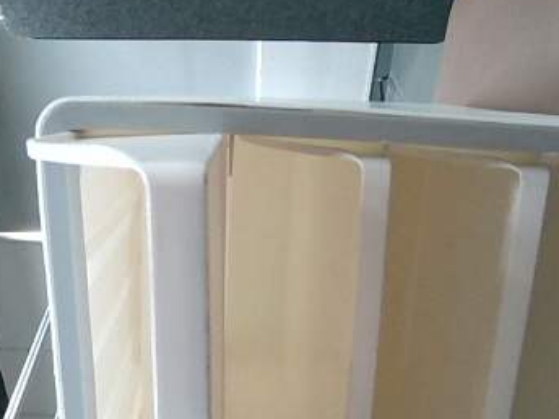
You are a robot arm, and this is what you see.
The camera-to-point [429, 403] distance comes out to 13 inches.
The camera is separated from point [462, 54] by 25 inches.
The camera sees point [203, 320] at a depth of 6 inches.
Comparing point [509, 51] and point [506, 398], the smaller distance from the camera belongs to point [506, 398].
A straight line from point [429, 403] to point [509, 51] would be 12 inches long.
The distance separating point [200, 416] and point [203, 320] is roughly 1 inch.
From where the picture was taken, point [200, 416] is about 6 inches away.
